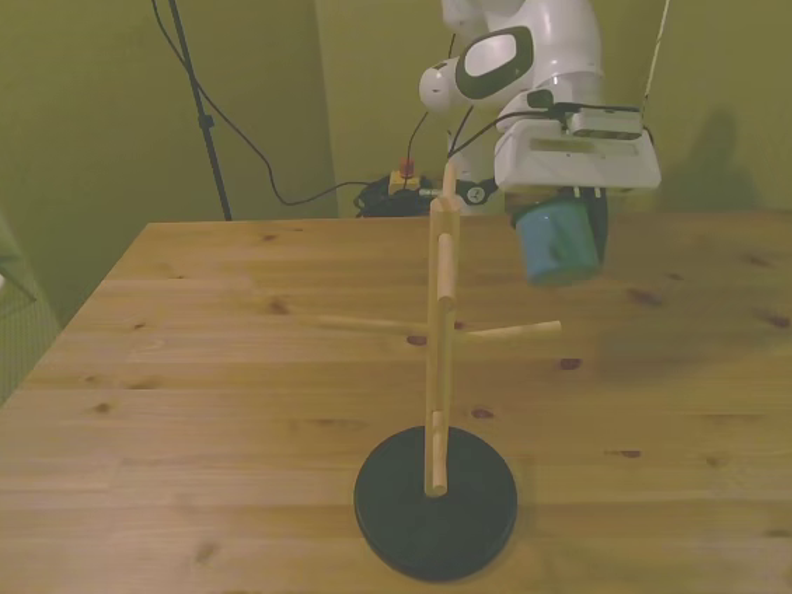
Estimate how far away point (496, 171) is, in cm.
63.4
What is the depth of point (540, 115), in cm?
61.8
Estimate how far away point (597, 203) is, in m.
0.629
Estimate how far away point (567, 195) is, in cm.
63.3
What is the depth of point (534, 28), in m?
0.661
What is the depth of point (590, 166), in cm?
63.0
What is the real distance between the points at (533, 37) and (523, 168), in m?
0.177
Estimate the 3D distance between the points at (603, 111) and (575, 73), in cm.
5.5
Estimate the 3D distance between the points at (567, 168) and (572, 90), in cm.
8.9
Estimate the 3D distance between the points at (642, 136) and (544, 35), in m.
0.167
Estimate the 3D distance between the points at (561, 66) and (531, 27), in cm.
7.2
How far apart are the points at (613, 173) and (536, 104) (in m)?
0.121
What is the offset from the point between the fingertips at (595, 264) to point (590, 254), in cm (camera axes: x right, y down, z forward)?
-0.8, -1.1, -0.9
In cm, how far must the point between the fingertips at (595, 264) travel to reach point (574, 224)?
5.0
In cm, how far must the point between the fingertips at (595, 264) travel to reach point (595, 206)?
6.5
